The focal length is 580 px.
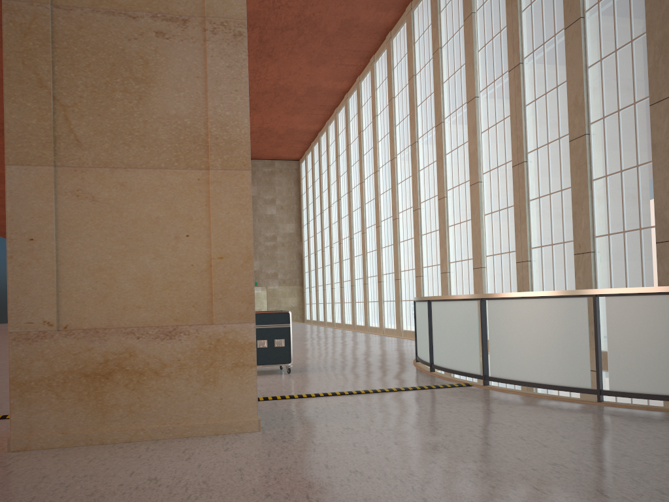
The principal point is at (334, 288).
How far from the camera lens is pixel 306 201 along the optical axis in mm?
60647

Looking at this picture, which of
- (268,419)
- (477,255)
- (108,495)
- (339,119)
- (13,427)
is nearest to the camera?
(108,495)

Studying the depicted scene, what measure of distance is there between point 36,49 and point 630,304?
888 cm

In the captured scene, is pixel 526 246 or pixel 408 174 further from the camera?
pixel 408 174

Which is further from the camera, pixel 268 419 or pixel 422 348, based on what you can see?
pixel 422 348

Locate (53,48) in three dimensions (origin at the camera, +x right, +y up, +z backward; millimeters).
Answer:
(-3572, 3058, -7342)

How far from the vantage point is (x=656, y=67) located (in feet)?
47.5

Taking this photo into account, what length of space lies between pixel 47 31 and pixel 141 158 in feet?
6.29

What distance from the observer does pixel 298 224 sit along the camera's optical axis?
206 ft

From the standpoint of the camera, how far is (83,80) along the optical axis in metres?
7.42

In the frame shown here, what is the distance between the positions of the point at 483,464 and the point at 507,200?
17399mm

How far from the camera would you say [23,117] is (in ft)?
23.7

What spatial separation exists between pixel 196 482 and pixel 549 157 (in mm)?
17122

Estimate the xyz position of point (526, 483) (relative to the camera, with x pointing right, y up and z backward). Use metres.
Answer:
(1.74, -1.75, -5.22)

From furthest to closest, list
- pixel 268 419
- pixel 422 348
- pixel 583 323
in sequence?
1. pixel 422 348
2. pixel 583 323
3. pixel 268 419

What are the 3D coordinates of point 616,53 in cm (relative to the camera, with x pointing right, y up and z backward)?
(779, 651, -1597)

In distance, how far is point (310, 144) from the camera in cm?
5687

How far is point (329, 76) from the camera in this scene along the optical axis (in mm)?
39857

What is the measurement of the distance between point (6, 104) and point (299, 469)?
5695mm

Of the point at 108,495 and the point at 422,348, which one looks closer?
the point at 108,495

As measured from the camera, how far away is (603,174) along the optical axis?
16649 mm

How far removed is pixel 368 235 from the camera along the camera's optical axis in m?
39.3

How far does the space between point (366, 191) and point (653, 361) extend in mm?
32140
